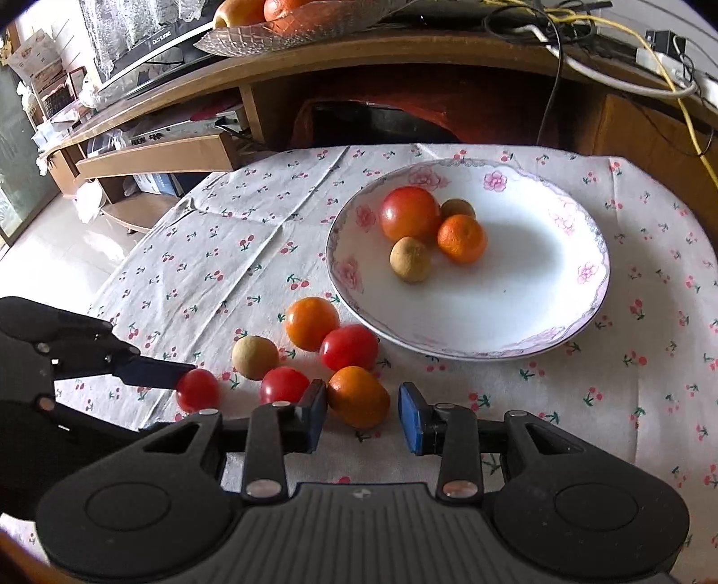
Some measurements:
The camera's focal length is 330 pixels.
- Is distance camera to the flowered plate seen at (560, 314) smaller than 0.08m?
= nope
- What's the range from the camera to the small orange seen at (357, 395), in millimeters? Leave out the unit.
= 134
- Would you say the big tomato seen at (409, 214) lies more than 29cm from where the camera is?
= nope
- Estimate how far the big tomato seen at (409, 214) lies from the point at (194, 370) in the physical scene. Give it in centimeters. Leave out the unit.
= 16.6
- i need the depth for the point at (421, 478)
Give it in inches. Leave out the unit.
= 5.8
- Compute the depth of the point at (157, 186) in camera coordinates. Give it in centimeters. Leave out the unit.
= 67.0
